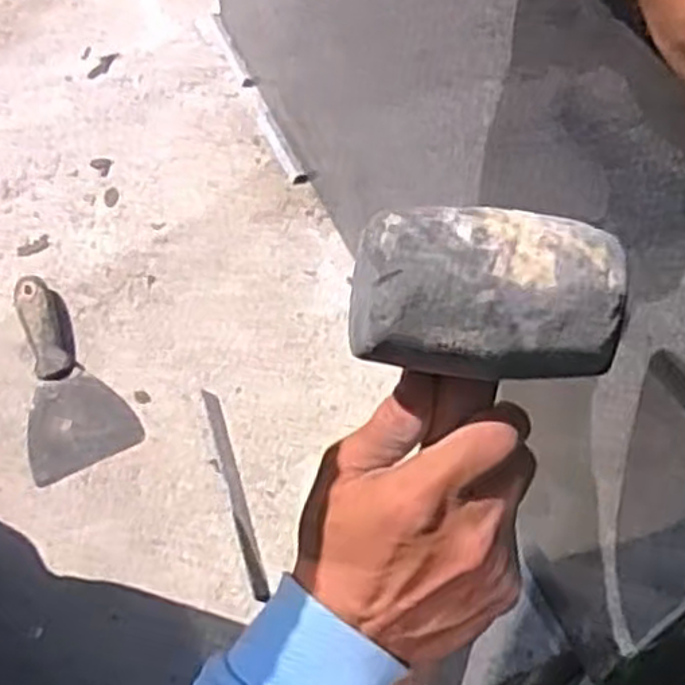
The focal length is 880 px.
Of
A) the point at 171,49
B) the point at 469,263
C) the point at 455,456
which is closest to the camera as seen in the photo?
the point at 469,263

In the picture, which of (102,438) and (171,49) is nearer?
(102,438)

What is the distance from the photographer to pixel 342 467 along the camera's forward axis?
365mm

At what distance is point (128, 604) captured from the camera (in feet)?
2.237

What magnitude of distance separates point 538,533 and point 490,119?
32.6 centimetres

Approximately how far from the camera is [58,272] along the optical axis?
0.858 m

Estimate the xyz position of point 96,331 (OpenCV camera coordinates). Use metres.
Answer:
(-0.232, -0.010, 0.820)

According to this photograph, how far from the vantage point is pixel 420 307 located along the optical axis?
0.305 m

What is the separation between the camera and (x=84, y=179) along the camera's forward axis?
929 millimetres

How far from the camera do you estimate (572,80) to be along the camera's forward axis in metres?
0.379

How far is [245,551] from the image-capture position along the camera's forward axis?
2.296ft

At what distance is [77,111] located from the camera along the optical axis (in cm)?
98.6

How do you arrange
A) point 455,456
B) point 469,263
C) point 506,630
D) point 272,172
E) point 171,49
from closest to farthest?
point 469,263 → point 455,456 → point 506,630 → point 272,172 → point 171,49

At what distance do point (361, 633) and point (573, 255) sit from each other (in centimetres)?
17.1

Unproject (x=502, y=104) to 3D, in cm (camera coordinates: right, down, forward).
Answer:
(8.1, -12.1, 45.1)

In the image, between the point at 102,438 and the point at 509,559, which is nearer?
the point at 509,559

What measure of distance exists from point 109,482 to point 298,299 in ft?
0.791

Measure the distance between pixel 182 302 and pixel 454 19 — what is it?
1.475 ft

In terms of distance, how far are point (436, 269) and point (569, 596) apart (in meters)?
0.427

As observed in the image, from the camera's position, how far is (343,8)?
1.016 meters

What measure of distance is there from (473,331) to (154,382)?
0.524 metres

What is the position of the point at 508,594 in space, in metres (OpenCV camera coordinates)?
(0.067, 0.102, 0.365)

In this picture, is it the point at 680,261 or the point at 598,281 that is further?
the point at 680,261
